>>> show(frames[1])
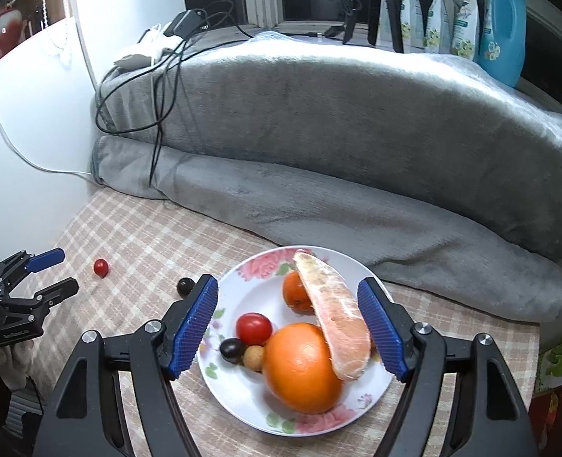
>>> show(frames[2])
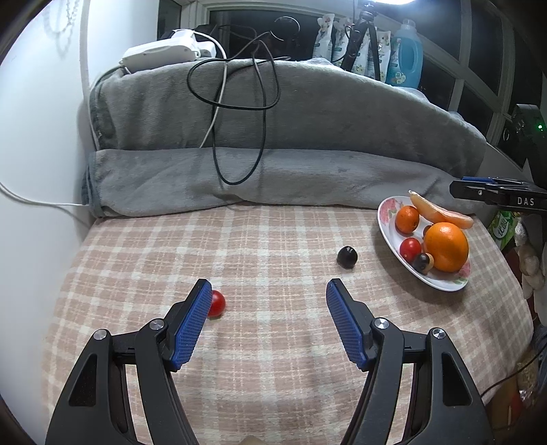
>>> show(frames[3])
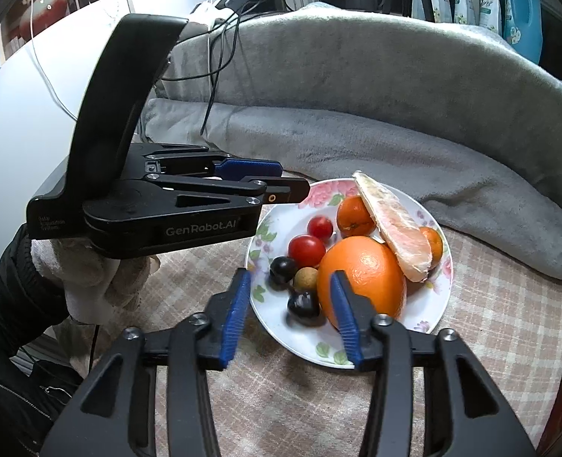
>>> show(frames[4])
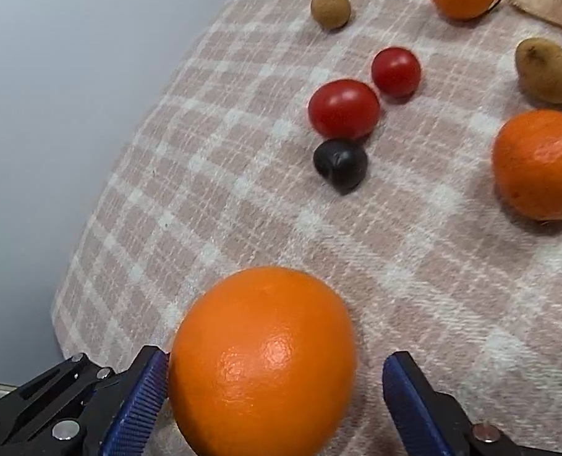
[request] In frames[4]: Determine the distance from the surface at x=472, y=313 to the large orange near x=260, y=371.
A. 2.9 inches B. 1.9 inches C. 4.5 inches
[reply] A
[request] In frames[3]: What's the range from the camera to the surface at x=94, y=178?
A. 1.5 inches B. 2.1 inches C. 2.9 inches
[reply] C
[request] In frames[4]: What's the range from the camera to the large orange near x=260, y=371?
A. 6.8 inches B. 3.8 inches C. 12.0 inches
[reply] B
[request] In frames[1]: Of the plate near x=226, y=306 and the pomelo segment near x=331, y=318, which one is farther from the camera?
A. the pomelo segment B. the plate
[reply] B
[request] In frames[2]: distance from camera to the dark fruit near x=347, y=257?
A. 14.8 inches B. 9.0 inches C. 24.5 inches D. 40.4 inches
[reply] B
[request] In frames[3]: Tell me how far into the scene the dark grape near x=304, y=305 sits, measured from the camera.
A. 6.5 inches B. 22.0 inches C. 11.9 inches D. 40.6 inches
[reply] A
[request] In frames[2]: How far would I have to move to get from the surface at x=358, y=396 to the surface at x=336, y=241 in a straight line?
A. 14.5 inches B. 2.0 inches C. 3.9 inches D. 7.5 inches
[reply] D
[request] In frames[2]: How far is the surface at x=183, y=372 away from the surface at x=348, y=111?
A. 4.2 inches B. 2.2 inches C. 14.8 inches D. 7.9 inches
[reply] C
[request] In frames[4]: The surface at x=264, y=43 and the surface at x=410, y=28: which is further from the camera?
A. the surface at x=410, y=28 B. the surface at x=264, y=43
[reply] B
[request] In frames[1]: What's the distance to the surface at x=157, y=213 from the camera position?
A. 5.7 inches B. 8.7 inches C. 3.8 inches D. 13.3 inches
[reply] D
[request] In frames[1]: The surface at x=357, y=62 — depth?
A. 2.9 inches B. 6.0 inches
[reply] B
